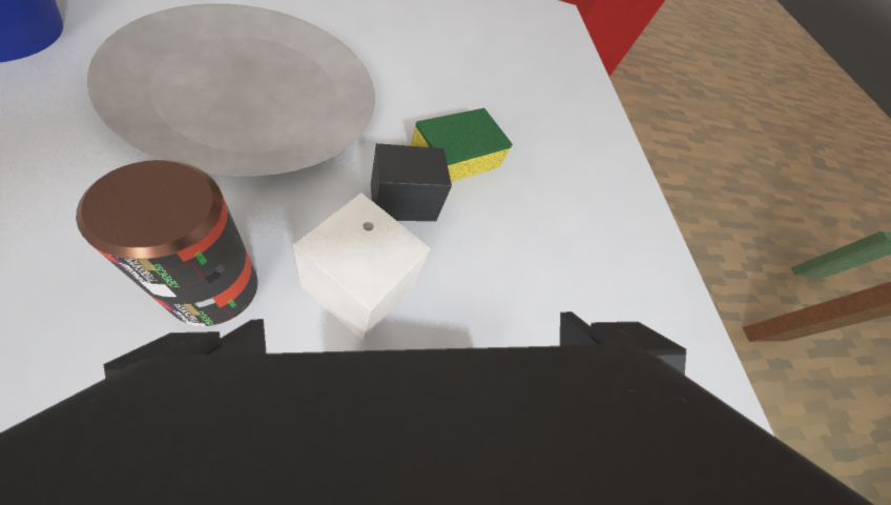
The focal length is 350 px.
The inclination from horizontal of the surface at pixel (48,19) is 81°.
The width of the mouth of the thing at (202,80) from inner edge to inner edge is 10.7 inches.
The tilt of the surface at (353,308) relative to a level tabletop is 90°.
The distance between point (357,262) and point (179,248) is 4.1 inches.
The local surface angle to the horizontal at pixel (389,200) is 90°.
